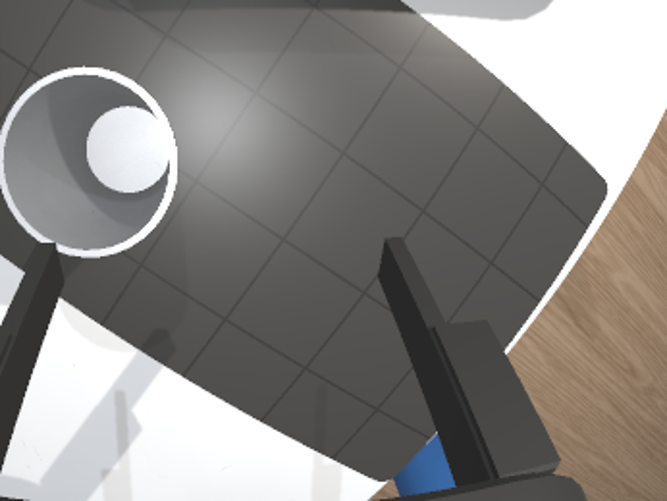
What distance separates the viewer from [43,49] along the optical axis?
0.240 meters

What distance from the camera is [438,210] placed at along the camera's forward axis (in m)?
0.302

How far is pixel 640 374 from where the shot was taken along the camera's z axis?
1.319 meters

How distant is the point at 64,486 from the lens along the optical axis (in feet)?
1.028

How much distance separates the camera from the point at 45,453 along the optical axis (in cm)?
30.4

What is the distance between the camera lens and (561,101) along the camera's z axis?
300 mm

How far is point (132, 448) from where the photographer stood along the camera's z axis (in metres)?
0.312
